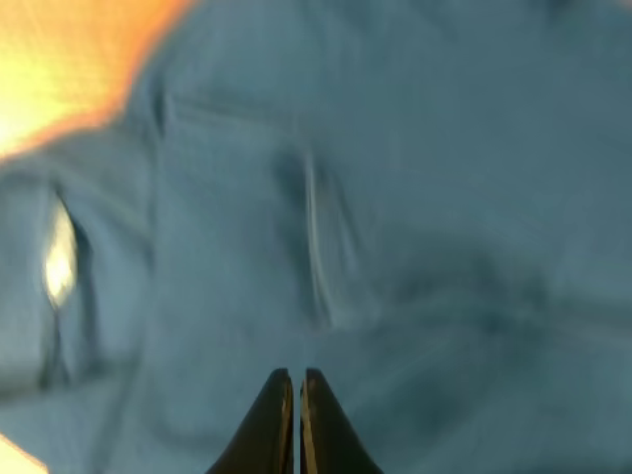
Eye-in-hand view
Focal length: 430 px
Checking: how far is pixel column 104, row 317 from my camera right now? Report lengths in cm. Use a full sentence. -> Seen from the camera, pixel column 104, row 317 lies at a depth of 21.8 cm.
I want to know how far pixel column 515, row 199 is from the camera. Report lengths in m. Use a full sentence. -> Along the camera's viewing axis, pixel column 515, row 199 is 0.276 m out.
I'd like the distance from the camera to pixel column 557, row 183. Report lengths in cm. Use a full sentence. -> The range from the camera to pixel column 557, row 183 is 28.3 cm.
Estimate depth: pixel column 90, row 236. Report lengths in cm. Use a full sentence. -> The estimated depth of pixel column 90, row 236 from the camera is 21.9 cm.
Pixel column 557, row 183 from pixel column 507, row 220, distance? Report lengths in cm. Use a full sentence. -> The straight-line distance between pixel column 557, row 183 and pixel column 507, row 220 is 4.5 cm.
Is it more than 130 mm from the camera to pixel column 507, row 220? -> Yes
